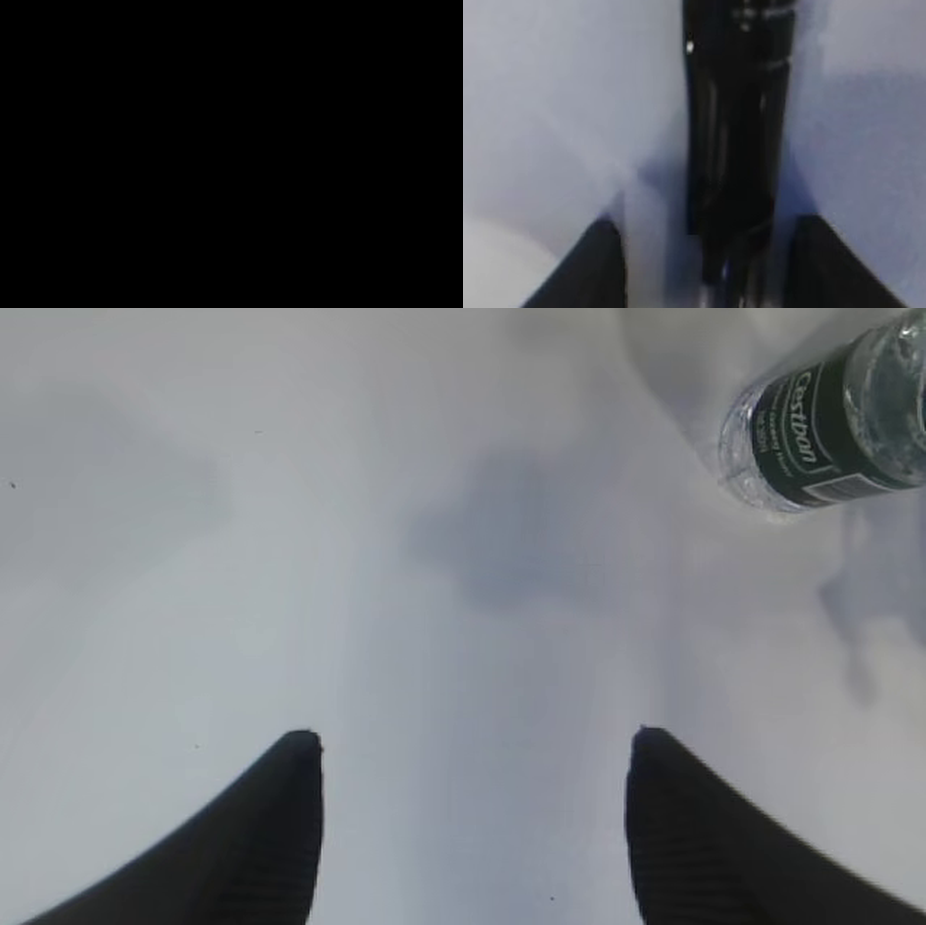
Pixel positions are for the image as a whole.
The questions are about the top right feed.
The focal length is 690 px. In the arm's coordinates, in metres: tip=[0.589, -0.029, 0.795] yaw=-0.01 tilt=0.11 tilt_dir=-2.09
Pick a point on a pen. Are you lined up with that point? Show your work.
Pen: pixel (740, 66)
Going straight down, the gripper lands at: (701, 241)
Error right in the picture ≈ 0.006 m
Error up in the picture ≈ 0.039 m
Picture right, in the arm's axes = (cos(yaw), sin(yaw)) = (cos(-0.01), sin(-0.01)) = (1.000, -0.010)
Picture up, in the arm's axes = (-sin(yaw), cos(yaw)) = (0.010, 1.000)
Move = error right × picture right + error up × picture up = 0.006 × (1.000, -0.010) + 0.039 × (0.010, 1.000) = (0.006, 0.039) m
New position = tip + move = (0.589, -0.029) + (0.006, 0.039) = (0.595, 0.010) m
Distance to move = √(0.006² + 0.039²) = 0.039 m
Lined up (within 0.02 m)? 0.039 ≥ 0.02, so no
